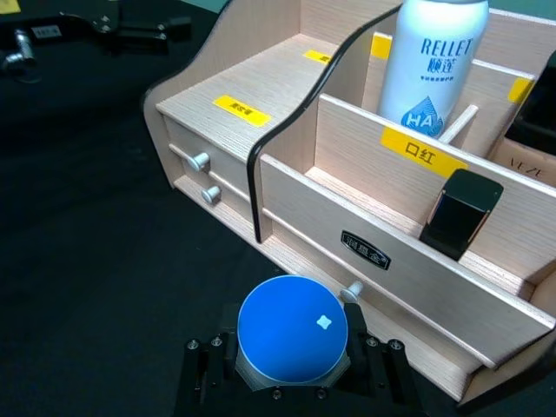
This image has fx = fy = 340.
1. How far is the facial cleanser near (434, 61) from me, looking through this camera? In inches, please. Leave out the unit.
6.8
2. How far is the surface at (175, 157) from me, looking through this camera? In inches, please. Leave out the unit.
11.8
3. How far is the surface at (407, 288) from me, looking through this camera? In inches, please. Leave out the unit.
7.0
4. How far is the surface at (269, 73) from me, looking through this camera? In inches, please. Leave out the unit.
11.3
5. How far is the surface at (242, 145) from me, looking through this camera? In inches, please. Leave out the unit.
8.9
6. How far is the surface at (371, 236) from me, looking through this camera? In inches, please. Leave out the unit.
6.9
